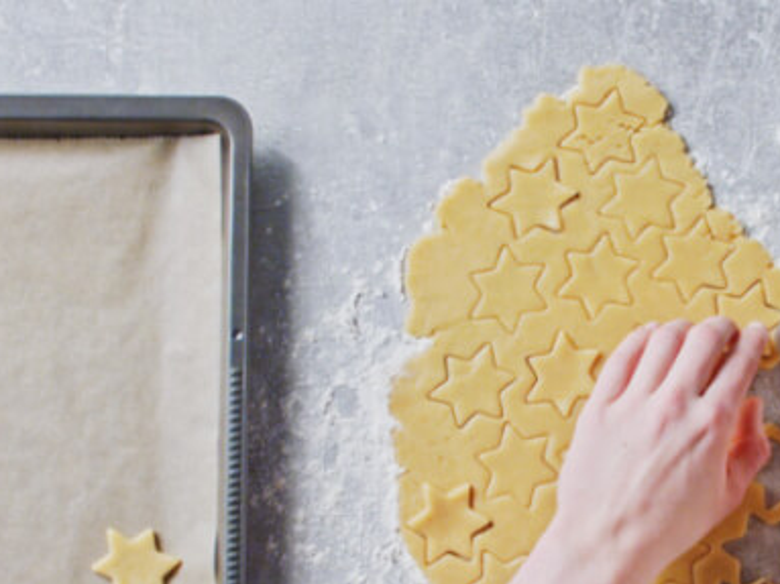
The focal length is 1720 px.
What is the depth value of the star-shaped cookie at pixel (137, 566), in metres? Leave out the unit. 0.960
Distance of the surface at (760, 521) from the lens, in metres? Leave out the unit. 0.957
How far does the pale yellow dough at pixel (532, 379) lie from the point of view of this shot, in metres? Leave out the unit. 0.963
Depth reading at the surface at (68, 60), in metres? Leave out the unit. 1.006
